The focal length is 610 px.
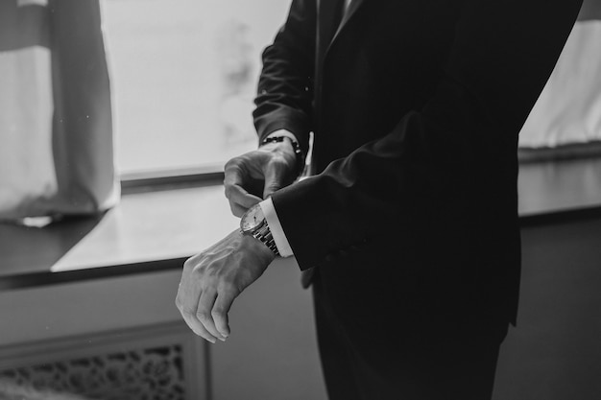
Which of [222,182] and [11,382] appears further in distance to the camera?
[222,182]

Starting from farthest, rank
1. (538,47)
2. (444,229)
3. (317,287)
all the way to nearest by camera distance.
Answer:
(317,287)
(444,229)
(538,47)

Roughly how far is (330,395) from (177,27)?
3.38ft

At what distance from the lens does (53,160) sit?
1.42 meters

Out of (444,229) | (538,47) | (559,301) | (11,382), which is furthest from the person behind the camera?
(559,301)

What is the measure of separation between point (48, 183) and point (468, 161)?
1.07 m

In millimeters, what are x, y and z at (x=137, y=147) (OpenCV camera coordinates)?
(-448, -145, 1689)

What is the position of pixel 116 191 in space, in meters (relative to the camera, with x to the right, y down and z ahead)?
(-0.46, -0.02, 1.55)

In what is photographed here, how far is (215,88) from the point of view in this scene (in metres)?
1.69

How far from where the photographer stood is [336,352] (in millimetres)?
1042

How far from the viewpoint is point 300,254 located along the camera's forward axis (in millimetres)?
684

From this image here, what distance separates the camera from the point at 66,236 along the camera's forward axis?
1.40 m

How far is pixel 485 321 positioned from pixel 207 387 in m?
0.75

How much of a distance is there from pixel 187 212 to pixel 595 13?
126 centimetres

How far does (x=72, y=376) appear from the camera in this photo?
1.33 metres

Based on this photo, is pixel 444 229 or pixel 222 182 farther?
pixel 222 182

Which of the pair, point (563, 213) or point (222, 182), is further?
point (222, 182)

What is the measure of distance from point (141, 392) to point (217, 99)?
31.1 inches

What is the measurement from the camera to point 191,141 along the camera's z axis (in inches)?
67.8

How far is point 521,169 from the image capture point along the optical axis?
1.81 metres

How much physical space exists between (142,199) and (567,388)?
4.09 ft

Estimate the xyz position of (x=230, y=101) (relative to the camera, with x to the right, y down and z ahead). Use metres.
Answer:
(-0.19, -0.27, 1.70)

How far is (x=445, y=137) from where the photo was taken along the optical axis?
0.65 m
